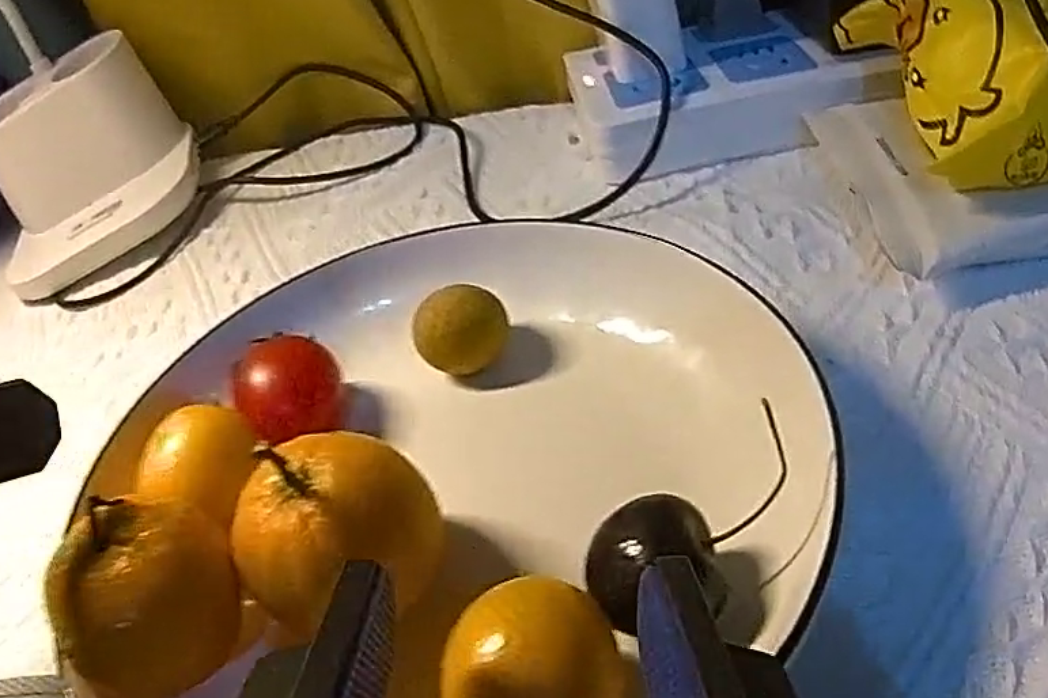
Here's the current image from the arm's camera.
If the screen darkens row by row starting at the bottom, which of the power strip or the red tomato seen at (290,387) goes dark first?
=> The red tomato
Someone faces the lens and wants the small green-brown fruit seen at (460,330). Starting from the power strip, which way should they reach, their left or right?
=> Right
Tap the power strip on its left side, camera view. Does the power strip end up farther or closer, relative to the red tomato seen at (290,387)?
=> Farther
